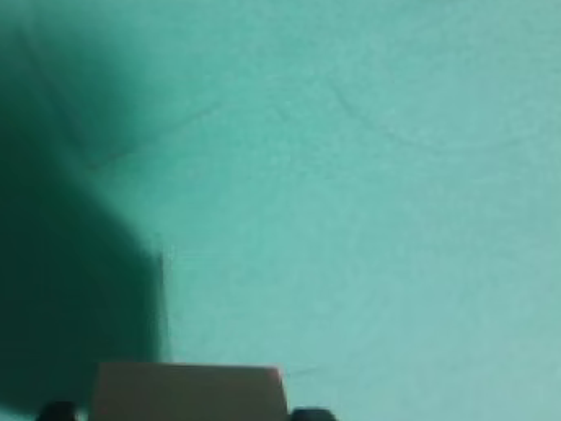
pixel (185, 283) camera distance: 6 inches.
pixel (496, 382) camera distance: 7 inches.
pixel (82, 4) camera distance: 6 inches.
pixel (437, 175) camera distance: 7 inches.
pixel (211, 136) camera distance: 6 inches.
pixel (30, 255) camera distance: 6 inches.
